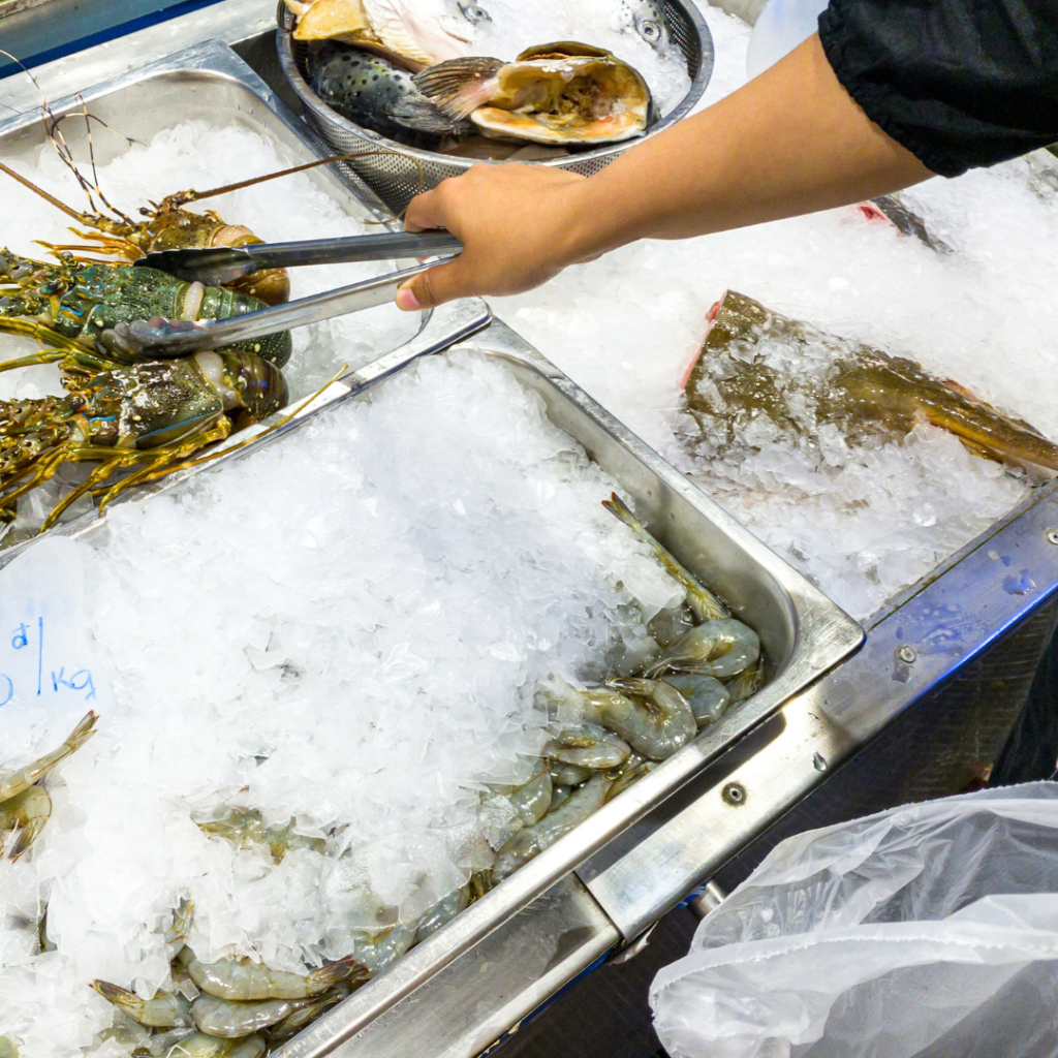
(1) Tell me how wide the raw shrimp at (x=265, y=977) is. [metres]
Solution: 0.018
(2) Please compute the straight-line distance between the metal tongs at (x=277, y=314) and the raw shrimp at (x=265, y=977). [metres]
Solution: 0.409
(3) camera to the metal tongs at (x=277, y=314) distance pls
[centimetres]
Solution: 69.5
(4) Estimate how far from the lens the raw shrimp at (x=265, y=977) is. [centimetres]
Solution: 59.0
